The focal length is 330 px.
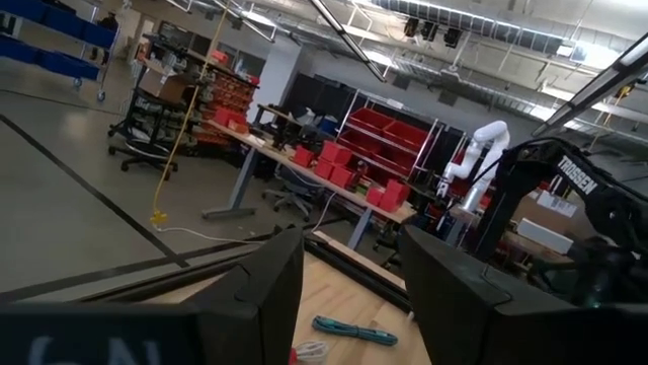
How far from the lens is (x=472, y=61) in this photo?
13.066 feet

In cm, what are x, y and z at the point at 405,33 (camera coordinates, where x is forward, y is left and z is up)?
(403.9, -98.1, 187.8)

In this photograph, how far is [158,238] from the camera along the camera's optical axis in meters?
2.336

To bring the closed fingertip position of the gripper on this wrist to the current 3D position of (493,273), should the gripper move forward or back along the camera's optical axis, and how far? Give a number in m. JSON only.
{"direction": "back", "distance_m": 0.037}

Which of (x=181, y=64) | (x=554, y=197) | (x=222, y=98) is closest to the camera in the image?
(x=554, y=197)

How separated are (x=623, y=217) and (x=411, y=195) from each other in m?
3.050

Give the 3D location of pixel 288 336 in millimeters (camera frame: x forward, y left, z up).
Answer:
(85, 10, -39)

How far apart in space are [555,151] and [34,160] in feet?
11.494

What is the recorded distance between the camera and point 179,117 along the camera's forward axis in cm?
394.1

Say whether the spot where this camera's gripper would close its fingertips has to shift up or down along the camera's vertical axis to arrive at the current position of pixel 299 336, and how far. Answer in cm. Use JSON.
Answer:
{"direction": "down", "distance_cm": 21.8}

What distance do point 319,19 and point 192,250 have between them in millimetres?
3985

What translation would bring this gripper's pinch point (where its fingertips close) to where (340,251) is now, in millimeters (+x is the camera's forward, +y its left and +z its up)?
(795, -29, -163)

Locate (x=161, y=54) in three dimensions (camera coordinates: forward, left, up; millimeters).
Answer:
(3475, 1763, 1404)

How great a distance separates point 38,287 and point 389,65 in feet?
15.176

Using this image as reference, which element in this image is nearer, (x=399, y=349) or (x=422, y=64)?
(x=399, y=349)

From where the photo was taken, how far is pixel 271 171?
16.133 feet

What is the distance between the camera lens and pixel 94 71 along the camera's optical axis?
4111mm

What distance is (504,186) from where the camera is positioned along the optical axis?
667 mm

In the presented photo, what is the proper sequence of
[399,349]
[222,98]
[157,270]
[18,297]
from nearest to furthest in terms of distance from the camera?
1. [399,349]
2. [18,297]
3. [157,270]
4. [222,98]

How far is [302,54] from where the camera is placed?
544.9cm

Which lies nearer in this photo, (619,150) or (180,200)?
(180,200)

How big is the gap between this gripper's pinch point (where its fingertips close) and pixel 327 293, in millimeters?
612

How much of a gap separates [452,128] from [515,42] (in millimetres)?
1397

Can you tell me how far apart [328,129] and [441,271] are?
478.8 centimetres

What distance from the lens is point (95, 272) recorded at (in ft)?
5.761

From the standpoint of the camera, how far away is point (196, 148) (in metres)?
4.894
